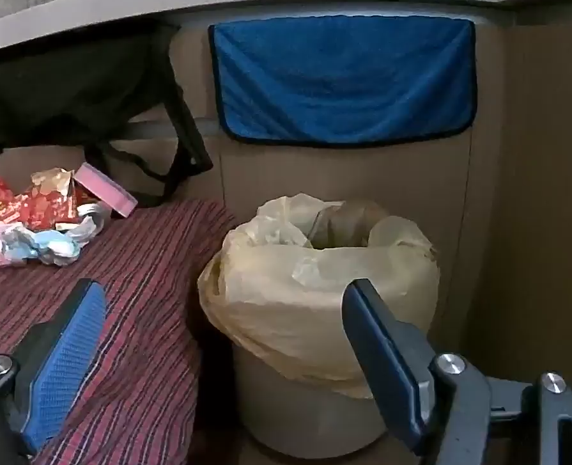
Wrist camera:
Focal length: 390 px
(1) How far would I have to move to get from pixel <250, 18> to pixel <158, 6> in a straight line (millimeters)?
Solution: ~126 millimeters
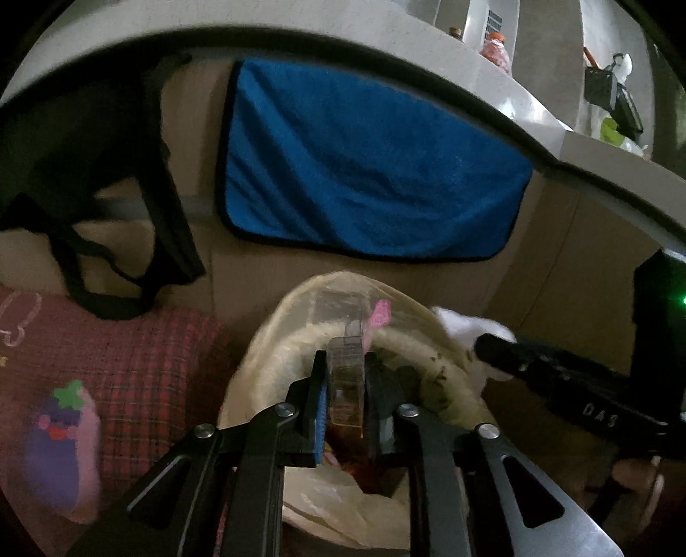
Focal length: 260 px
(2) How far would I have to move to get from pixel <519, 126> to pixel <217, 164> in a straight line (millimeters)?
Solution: ~313 millimeters
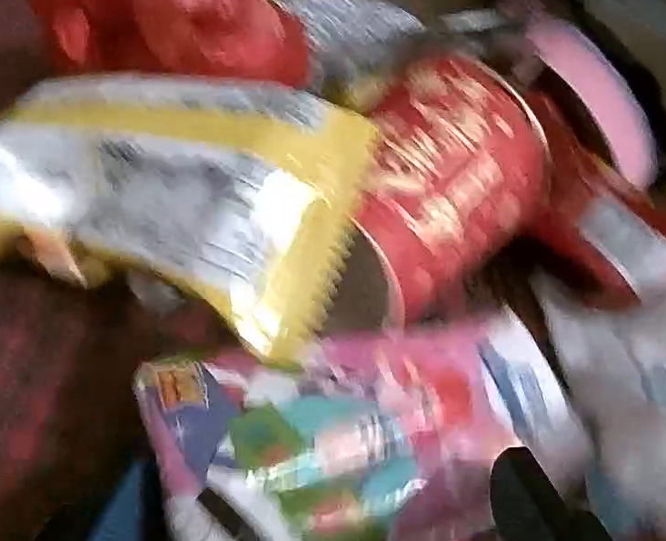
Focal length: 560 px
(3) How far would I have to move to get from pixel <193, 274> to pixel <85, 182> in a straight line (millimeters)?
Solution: ~36 millimeters
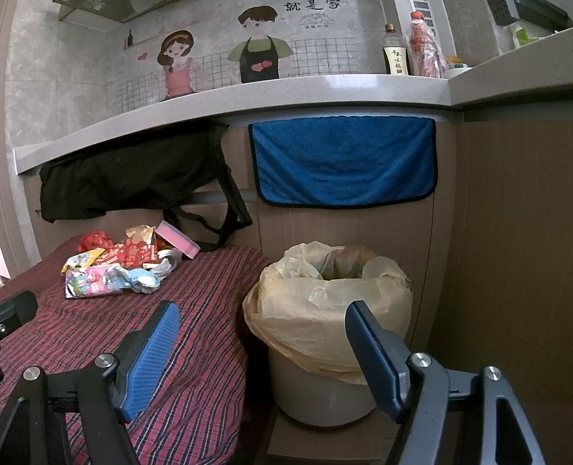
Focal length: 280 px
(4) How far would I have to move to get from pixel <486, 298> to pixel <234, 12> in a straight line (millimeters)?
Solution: ~1284 millimeters
